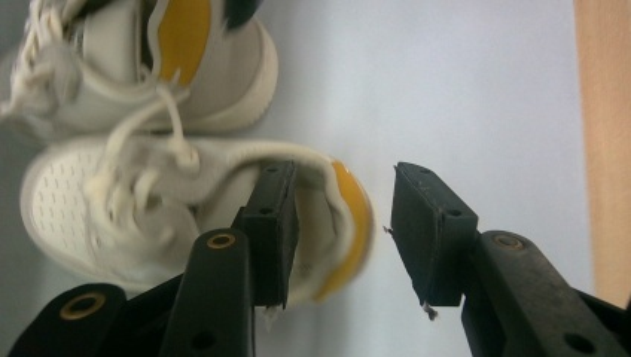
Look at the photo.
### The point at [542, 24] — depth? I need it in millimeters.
Roughly 174 mm.

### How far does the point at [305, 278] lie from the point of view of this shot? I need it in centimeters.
Roughly 11.2 cm.

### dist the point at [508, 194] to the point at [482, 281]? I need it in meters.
Roughly 0.122 m.

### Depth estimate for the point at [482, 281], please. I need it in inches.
Roughly 2.4 in.

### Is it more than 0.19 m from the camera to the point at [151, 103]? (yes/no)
No.

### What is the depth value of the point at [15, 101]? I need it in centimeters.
Roughly 12.4 cm.

